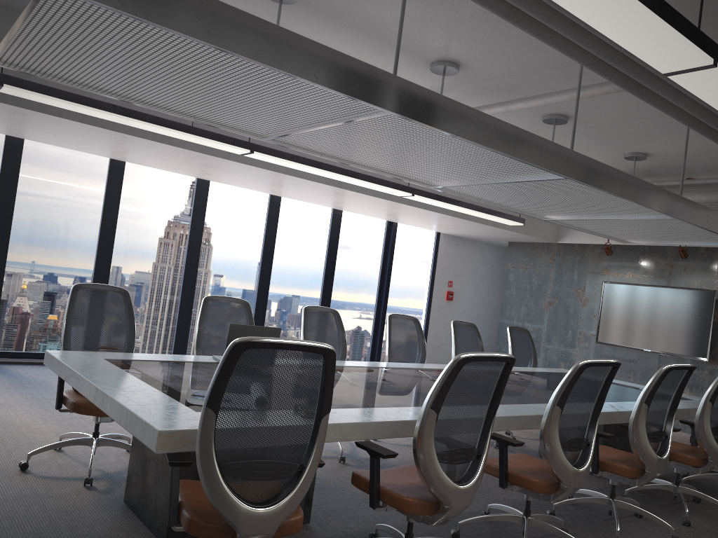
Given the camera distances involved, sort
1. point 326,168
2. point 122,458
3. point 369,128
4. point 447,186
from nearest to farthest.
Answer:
point 369,128, point 122,458, point 447,186, point 326,168

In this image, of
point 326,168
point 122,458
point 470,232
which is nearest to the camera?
point 122,458

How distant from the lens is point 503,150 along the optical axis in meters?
3.78

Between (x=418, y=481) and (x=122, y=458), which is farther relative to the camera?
(x=122, y=458)

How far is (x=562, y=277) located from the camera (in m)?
10.2

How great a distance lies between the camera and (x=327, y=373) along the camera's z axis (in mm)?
2277

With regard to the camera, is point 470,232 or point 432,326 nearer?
point 470,232

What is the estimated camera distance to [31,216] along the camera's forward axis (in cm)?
722

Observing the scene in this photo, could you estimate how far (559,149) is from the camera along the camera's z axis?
4128 mm

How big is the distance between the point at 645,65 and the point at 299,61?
1.96 metres

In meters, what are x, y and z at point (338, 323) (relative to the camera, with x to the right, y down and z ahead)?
(-0.19, 0.49, 5.58)

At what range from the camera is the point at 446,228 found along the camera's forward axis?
10329 millimetres

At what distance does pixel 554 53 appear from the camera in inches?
188

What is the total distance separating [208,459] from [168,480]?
1.03 m

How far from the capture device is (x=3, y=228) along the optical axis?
277 inches

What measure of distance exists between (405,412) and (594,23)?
2.04 metres

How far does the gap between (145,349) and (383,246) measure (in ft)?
14.0

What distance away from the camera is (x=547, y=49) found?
4.71 metres

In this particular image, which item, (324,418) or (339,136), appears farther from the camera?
(339,136)

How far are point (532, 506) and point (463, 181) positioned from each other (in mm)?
2462

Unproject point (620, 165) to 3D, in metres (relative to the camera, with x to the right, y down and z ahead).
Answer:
(3.33, -1.32, 7.93)

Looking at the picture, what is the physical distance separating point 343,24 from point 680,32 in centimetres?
292

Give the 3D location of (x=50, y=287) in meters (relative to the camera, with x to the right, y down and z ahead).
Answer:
(-3.66, 0.22, 7.39)
